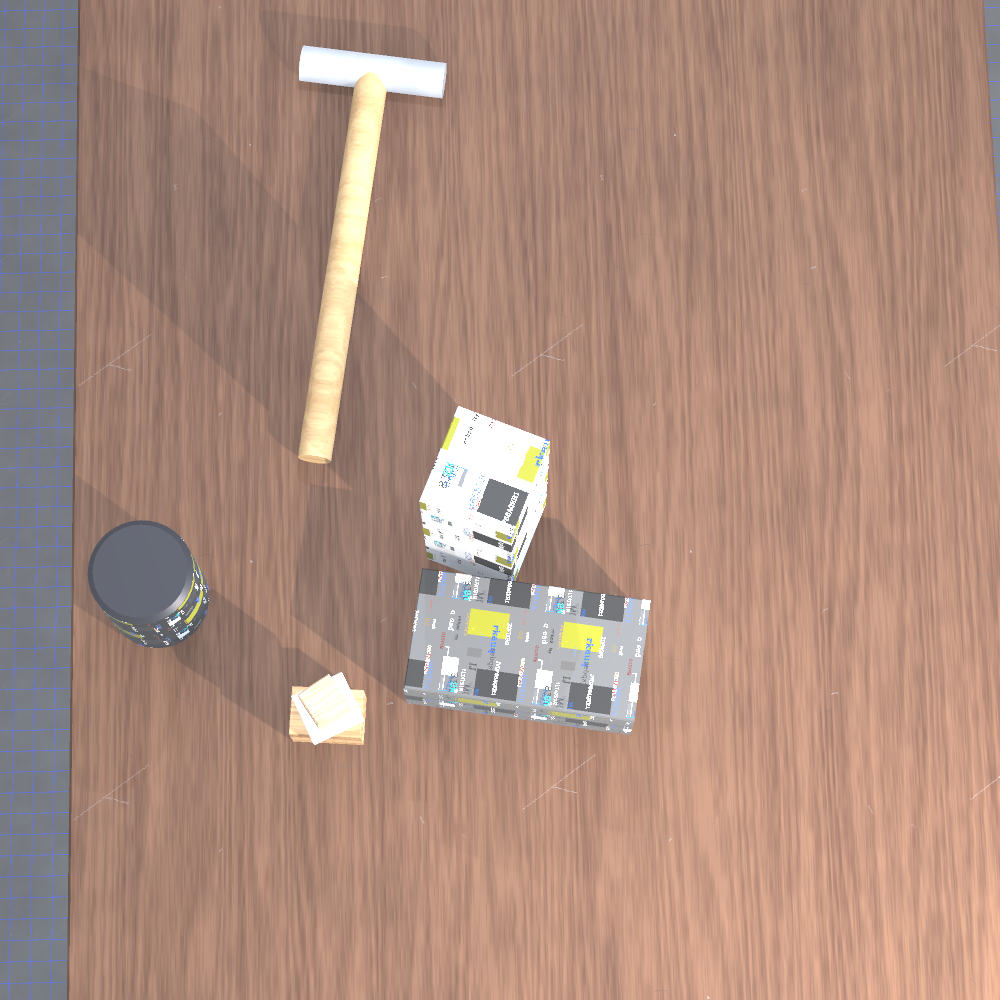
Measured from the camera, the can @ (x=148, y=584) is 1.89m away.
Measured from the camera, the surface at (x=8, y=714) is 2.85m away.
Measured from the camera, the box @ (x=526, y=651) is 1.92m away.
Measured from the camera, the block @ (x=324, y=702) is 1.88m away.
Measured from the camera, the surface at (x=501, y=552) is 1.88m away.
